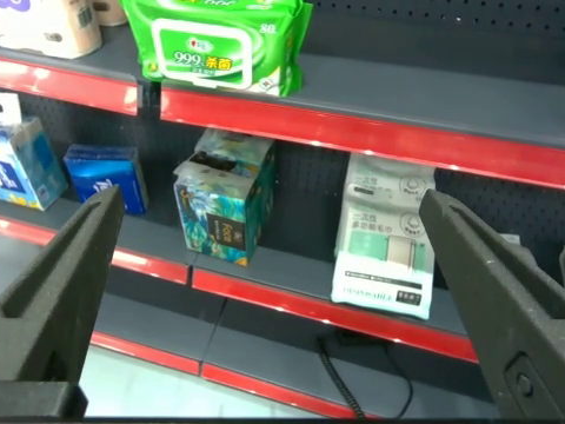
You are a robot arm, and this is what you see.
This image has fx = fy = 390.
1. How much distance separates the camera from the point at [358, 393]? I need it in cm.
I'd estimate 100.4 centimetres.
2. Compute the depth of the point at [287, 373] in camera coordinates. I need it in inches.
The point at [287, 373] sits about 39.6 inches away.
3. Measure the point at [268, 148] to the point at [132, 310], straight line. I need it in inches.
~26.0 inches
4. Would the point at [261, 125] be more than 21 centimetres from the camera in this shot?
yes
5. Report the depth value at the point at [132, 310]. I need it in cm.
106.6 centimetres or so.
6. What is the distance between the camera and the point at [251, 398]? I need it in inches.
The depth is 42.2 inches.
